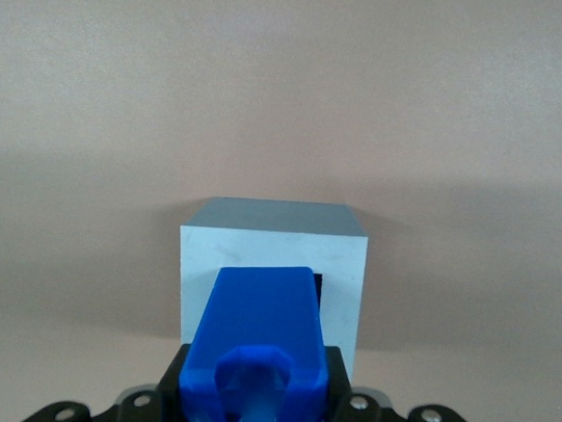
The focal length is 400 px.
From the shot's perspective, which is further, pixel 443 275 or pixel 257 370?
pixel 443 275

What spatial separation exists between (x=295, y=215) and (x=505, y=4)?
180mm

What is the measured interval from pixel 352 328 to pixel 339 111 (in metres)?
0.134

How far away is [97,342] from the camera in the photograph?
292mm

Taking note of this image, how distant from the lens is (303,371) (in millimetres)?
116

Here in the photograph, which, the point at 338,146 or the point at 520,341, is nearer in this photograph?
the point at 338,146

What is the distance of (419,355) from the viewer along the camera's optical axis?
0.288 meters

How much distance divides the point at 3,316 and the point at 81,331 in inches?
2.21

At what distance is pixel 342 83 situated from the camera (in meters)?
0.250

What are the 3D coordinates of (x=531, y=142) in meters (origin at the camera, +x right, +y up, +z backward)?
(0.163, 0.044, -0.254)

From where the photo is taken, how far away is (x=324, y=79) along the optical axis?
250mm

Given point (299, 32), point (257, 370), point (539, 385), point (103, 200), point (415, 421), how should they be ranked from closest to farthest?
point (415, 421) → point (257, 370) → point (299, 32) → point (103, 200) → point (539, 385)

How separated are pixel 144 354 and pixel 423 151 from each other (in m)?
0.243

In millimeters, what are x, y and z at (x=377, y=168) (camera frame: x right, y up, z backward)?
(63, 27, -260)

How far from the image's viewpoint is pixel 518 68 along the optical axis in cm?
24.5

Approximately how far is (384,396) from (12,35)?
0.344 meters

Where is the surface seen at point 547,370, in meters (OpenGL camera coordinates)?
(0.199, -0.119, -0.288)

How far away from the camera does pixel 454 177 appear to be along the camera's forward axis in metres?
0.260

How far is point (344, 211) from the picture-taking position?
0.809 feet

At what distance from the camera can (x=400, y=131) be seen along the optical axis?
255mm

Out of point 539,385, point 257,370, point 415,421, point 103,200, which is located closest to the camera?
point 415,421

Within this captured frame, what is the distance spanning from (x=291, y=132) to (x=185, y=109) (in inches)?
2.69

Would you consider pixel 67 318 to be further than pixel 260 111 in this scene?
Yes
